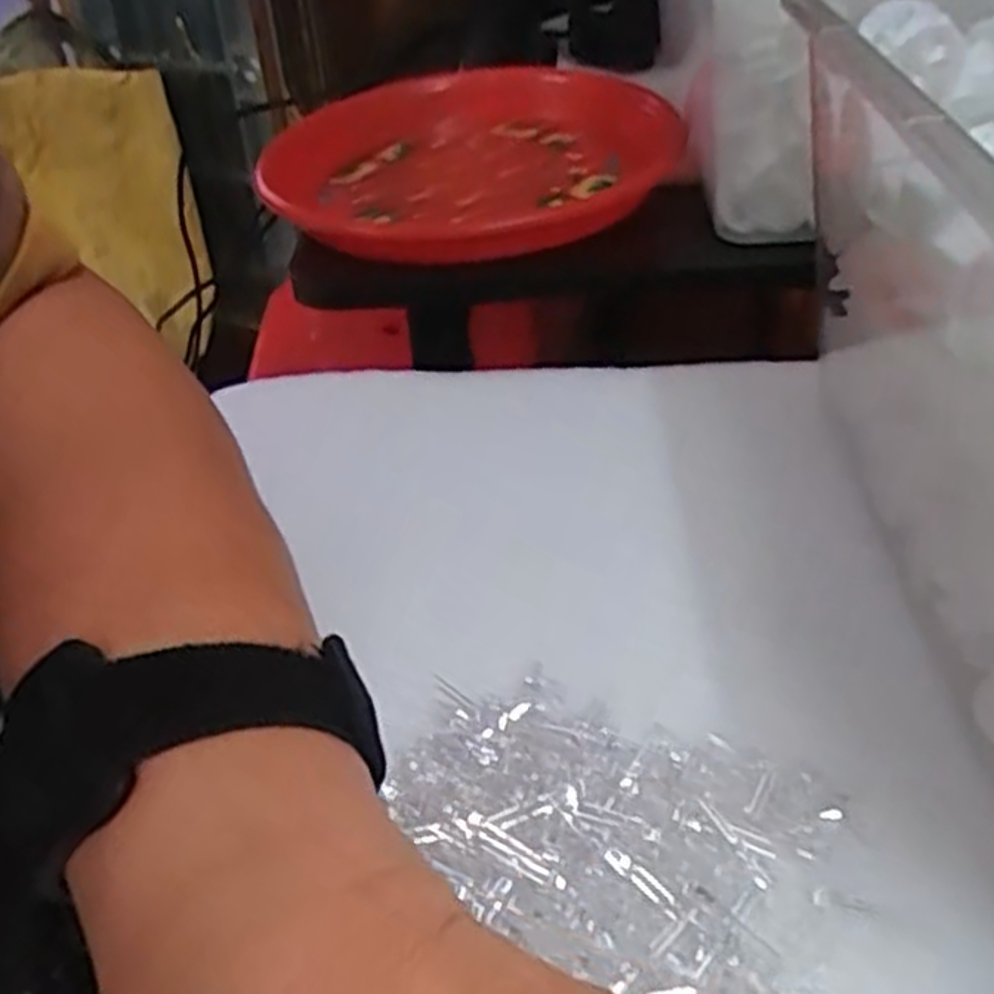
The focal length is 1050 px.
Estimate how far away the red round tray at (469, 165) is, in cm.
60.9
